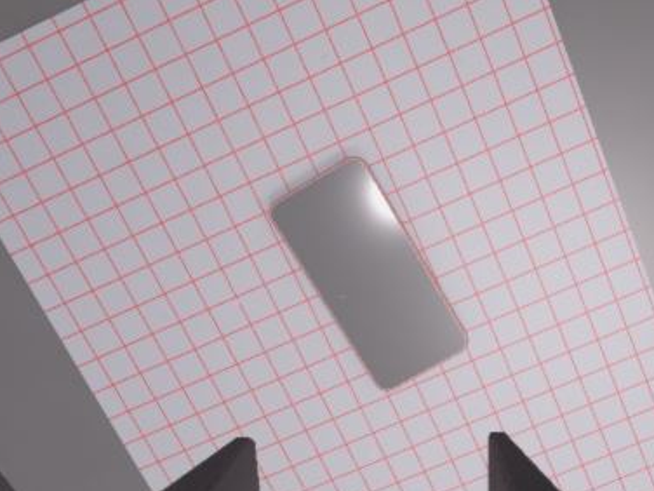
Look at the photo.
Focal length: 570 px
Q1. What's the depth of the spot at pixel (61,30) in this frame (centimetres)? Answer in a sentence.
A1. The spot at pixel (61,30) lies at roughly 37.0 cm from the camera.

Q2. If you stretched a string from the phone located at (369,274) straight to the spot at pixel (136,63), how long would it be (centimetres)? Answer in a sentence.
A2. The phone located at (369,274) and the spot at pixel (136,63) sit about 18.6 cm from each other.

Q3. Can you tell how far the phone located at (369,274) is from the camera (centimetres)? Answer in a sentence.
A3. The phone located at (369,274) is at a depth of 35.7 cm.

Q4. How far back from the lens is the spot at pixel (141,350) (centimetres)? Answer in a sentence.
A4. The z-distance from the camera to the spot at pixel (141,350) is 39.6 cm.

